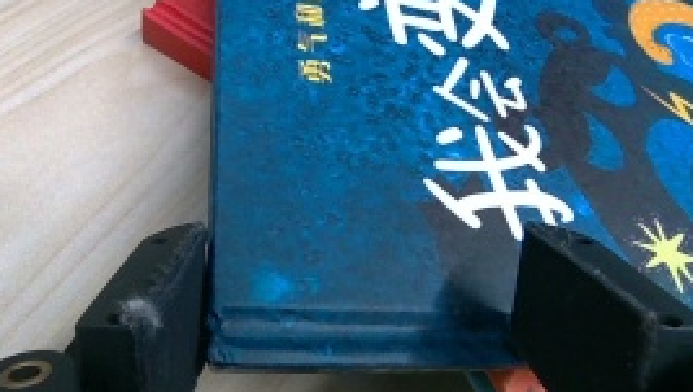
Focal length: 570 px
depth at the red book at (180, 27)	16.5 cm.
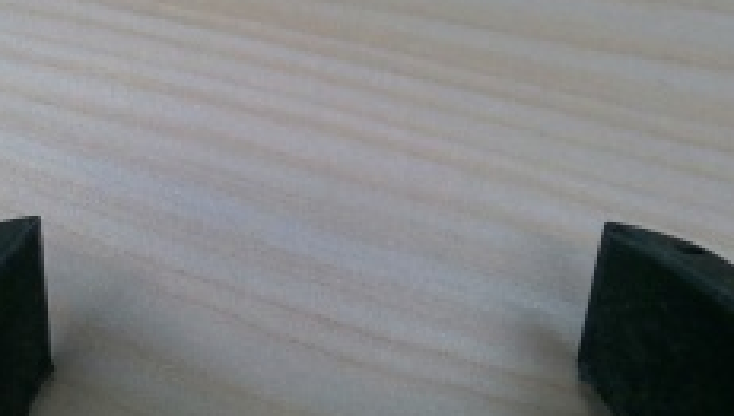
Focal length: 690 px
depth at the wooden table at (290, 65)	12.9 cm.
